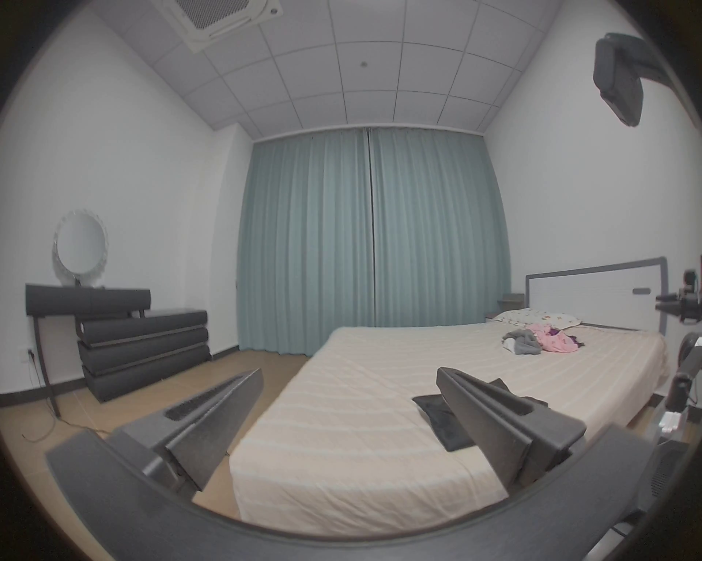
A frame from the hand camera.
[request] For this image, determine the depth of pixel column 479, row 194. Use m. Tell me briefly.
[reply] Relative to the camera, pixel column 479, row 194 sits at a depth of 1.923 m.
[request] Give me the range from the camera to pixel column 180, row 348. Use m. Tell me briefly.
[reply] From where the picture was taken, pixel column 180, row 348 is about 1.299 m away.
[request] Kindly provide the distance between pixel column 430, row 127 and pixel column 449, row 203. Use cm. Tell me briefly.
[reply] The estimated distance from pixel column 449, row 203 to pixel column 430, row 127 is 116.1 cm.
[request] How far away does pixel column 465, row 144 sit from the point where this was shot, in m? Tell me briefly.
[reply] Pixel column 465, row 144 lies at roughly 1.968 m from the camera.
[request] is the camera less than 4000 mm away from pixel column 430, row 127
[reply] yep
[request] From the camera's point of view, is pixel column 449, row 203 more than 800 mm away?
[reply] yep
